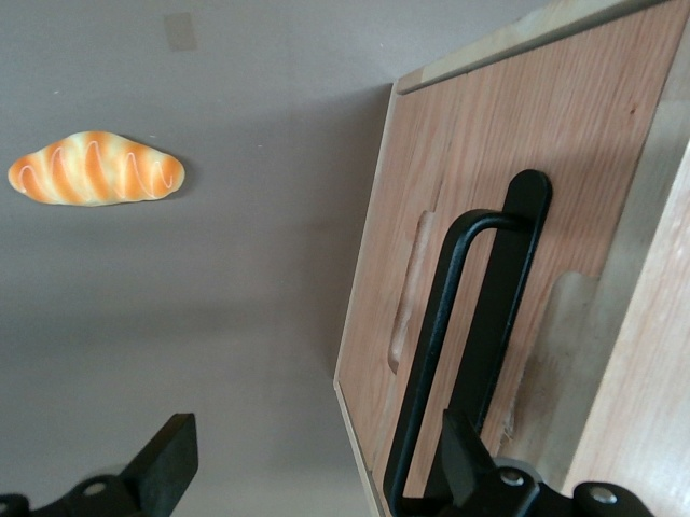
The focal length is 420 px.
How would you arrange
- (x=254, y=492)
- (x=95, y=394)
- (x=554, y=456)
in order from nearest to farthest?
(x=554, y=456), (x=95, y=394), (x=254, y=492)

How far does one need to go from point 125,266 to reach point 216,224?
0.319 feet

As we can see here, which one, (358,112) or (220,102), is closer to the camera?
(220,102)

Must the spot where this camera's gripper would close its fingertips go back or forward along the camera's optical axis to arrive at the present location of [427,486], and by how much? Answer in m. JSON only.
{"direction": "forward", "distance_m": 0.075}

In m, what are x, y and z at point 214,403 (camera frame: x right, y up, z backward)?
(-0.151, -0.156, -0.468)

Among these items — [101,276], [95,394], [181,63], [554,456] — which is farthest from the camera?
[95,394]

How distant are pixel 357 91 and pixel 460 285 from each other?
25.8cm

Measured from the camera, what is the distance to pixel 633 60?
14.5 centimetres

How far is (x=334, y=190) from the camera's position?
43.0cm

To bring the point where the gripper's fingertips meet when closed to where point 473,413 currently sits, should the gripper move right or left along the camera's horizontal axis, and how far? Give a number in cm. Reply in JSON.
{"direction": "right", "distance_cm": 7.4}

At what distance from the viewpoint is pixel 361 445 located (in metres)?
0.363

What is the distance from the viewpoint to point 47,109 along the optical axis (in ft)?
1.186

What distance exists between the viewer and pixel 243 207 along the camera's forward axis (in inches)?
16.37

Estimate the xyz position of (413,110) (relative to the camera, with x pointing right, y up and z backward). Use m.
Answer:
(0.055, 0.131, -0.354)

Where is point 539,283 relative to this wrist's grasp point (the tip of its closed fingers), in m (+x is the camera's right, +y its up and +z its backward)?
(0.094, 0.044, -0.015)

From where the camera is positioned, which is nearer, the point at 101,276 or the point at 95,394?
the point at 101,276

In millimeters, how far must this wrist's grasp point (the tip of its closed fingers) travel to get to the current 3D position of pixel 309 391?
340

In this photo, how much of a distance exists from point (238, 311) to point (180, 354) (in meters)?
0.078

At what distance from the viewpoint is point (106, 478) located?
10.8cm

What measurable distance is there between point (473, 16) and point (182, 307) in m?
0.415

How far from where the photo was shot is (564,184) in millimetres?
170

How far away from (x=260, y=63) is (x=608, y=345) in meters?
0.367

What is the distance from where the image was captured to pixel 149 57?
0.366 m

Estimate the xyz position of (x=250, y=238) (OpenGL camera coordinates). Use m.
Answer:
(-0.099, 0.027, -0.425)

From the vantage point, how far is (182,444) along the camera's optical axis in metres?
0.135

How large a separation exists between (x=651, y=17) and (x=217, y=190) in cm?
35.2

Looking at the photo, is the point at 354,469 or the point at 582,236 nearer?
the point at 582,236
